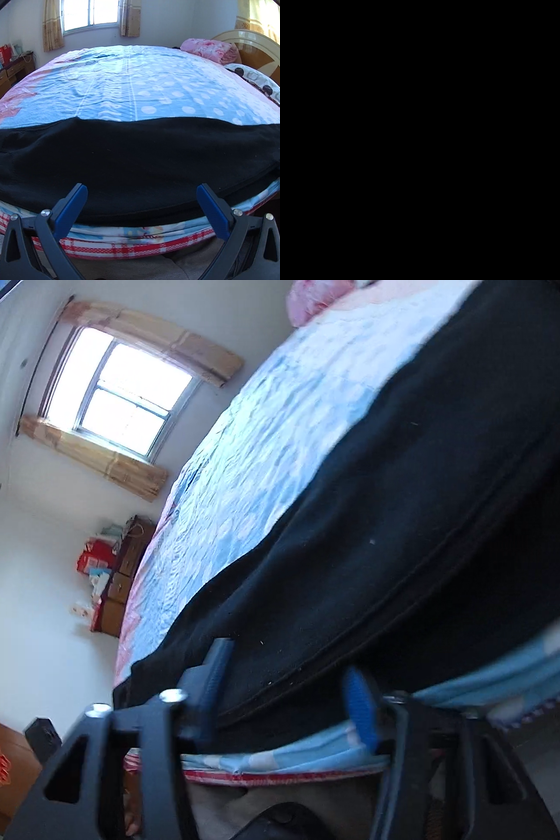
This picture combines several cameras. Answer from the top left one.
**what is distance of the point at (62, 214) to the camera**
0.06 m

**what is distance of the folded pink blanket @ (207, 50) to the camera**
0.93 m

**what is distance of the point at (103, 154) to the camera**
0.16 m

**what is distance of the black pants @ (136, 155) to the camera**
0.16 m

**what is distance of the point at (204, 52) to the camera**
0.96 m

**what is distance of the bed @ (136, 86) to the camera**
0.35 m

